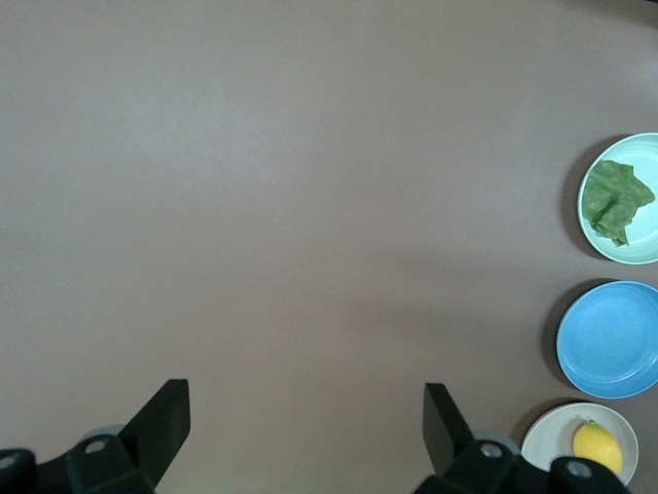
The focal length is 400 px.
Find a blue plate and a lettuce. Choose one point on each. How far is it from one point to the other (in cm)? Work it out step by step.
Blue plate: pixel (609, 328), depth ≈ 64.6 cm
Lettuce: pixel (613, 195), depth ≈ 59.7 cm
Offset in the image plane ≈ 21.4 cm
Depth offset = 64.6 - 59.7 = 4.9 cm
Straight-line distance = sqrt(offset in the image plane^2 + depth offset^2) = sqrt(21.4^2 + 4.9^2) = 22.0 cm
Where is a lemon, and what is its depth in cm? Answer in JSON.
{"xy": [594, 443], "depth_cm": 63.6}
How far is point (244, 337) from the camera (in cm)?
64.8
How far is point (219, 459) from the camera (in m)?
0.679
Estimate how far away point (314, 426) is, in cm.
67.2
